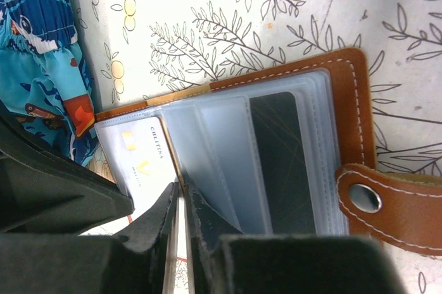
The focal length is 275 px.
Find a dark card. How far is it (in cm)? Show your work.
Location: (282, 165)
Edges: (262, 169), (304, 161)
Apparent size = √((304 − 262)² + (169 − 161)²) = 43 px
Actual size ≈ 1.8 cm
Depth = focal length × actual size ÷ apparent size = 275 × 1.8 ÷ 43 = 11.5 cm
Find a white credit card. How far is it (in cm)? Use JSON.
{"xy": [143, 154], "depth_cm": 16.1}
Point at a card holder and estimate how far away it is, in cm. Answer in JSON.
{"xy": [349, 95], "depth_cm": 9.0}
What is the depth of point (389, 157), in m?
0.088
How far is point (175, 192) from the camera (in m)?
0.125
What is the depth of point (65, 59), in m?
0.159
